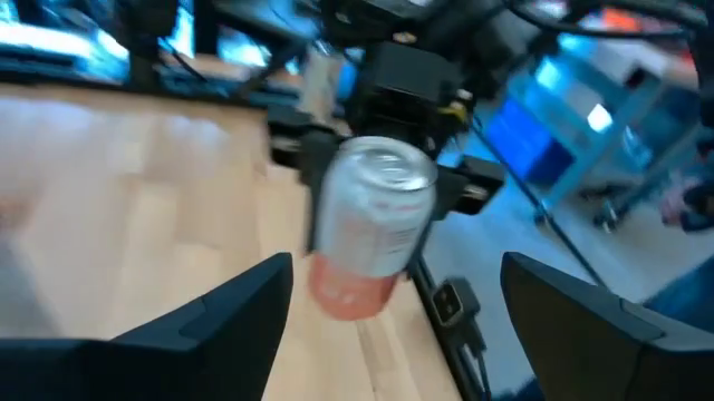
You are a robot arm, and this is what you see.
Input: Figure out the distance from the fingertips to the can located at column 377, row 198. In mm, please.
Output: 75 millimetres
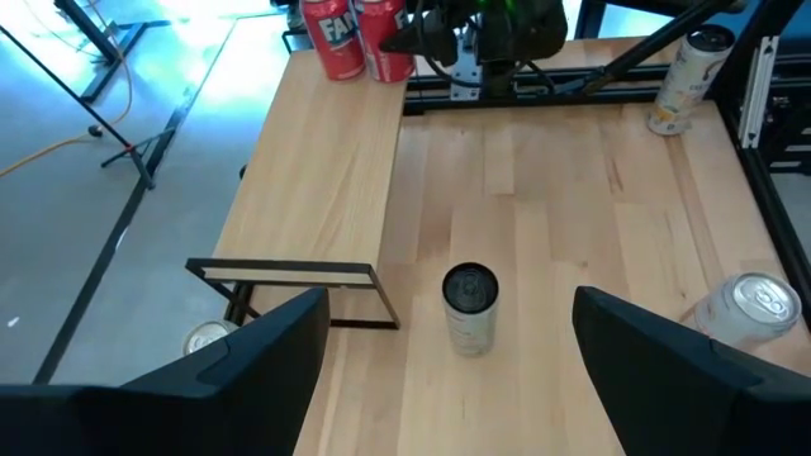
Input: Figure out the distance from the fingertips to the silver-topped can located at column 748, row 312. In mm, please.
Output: 412 millimetres
